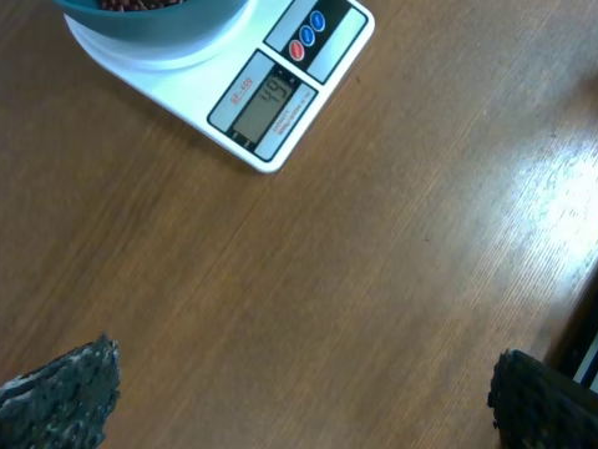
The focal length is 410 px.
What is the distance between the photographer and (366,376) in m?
0.296

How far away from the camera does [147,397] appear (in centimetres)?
29.1

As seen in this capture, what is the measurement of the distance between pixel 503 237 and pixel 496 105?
0.108 metres

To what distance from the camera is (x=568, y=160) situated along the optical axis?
1.050ft

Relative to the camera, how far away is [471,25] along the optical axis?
332 millimetres

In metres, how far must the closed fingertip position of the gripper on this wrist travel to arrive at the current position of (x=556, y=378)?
0.052

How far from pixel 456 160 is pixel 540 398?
0.868 feet

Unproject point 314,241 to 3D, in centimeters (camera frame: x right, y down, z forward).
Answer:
(1.2, 1.3, 30.7)

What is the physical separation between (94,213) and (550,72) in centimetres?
38.2

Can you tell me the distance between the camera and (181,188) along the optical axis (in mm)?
309

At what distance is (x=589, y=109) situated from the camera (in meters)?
0.326

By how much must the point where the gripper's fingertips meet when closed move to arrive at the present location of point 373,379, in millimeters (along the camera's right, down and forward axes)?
(53, 80, 200)

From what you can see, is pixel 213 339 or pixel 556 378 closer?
pixel 556 378

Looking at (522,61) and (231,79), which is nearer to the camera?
(231,79)

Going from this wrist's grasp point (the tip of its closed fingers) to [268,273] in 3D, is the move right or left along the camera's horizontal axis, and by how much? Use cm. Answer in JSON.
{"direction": "left", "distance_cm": 2.5}

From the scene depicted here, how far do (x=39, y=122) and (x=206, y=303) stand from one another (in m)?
0.188

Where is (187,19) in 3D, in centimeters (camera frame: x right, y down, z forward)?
(-6.6, -12.1, 24.0)

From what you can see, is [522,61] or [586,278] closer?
[586,278]

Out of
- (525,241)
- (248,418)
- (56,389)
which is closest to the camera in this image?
(56,389)

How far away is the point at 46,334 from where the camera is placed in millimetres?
294

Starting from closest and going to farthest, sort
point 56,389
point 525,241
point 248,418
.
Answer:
point 56,389
point 248,418
point 525,241

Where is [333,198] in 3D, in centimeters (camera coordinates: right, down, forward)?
(2.7, -2.0, 31.1)

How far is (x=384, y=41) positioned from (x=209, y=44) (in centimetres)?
14.1

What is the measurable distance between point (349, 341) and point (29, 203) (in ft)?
0.849

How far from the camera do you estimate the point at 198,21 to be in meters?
0.249

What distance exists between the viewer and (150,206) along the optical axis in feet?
1.007

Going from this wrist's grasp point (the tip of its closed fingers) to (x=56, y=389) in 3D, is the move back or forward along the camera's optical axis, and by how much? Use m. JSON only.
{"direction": "back", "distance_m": 0.021}
